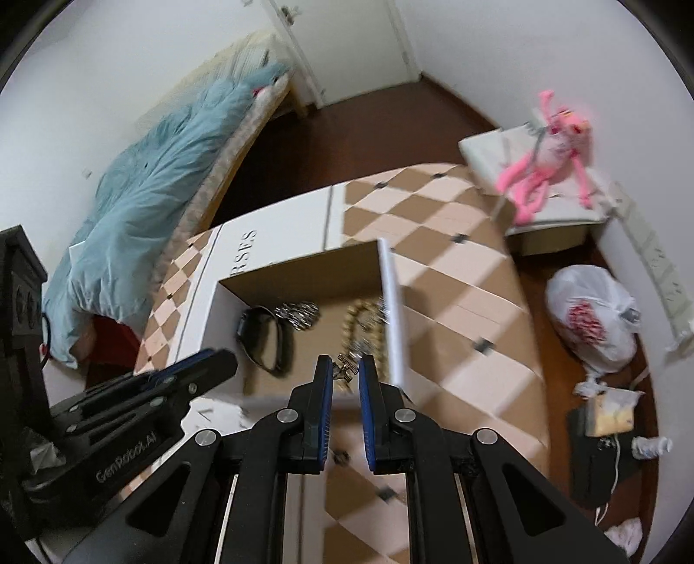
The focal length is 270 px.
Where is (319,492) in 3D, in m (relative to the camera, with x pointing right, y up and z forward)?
(-0.022, -0.169, 0.183)

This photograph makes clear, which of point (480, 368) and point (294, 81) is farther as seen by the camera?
point (294, 81)

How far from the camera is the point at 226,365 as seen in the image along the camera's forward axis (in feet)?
0.48

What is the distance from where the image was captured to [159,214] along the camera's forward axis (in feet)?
1.64

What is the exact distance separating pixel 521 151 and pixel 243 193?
4.753ft

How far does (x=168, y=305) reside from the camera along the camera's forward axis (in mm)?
396

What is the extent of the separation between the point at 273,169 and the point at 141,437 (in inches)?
66.53

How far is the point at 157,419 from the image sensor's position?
76mm

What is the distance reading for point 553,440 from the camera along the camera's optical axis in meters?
0.41

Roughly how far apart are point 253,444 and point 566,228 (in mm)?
757

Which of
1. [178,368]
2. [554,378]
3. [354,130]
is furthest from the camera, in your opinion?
[354,130]

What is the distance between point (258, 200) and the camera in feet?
4.38

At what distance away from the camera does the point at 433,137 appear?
1140mm

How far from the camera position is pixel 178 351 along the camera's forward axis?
328 mm

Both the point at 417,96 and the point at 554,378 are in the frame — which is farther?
the point at 417,96

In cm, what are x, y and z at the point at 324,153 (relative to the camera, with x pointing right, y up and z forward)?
(-11.5, 80.6, 137.2)

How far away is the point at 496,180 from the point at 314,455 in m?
0.77

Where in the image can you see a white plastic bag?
[594, 321]
